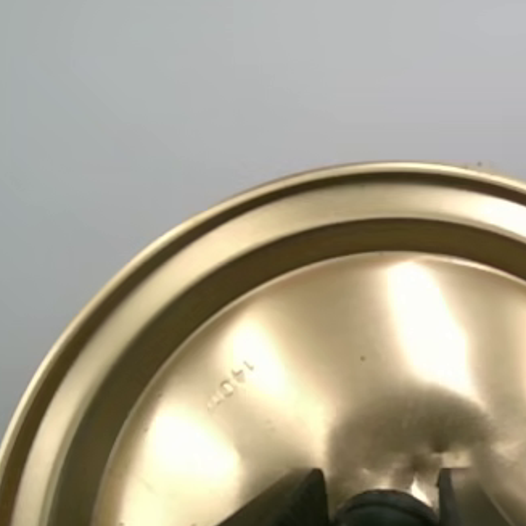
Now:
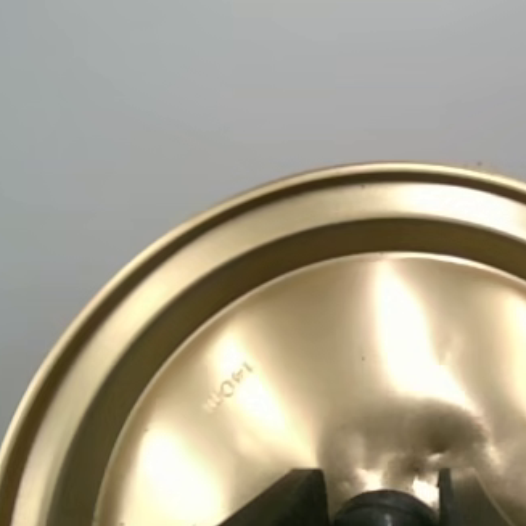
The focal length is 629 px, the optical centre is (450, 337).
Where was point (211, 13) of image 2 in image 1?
[208, 182]
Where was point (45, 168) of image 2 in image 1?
[44, 304]
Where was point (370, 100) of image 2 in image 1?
hidden
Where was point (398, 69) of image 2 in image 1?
hidden
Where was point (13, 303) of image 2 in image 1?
out of view
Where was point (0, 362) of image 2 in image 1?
out of view
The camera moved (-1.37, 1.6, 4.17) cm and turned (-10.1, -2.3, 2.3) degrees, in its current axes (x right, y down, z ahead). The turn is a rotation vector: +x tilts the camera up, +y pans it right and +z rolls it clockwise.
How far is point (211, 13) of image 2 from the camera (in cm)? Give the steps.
Match in image 1: (208, 182)
Lens distortion: too large to triangulate
Depth by eye: about 35.2 cm
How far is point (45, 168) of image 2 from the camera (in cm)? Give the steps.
Match in image 1: (44, 304)
Lens distortion: too large to triangulate
Depth by eye: about 35.4 cm
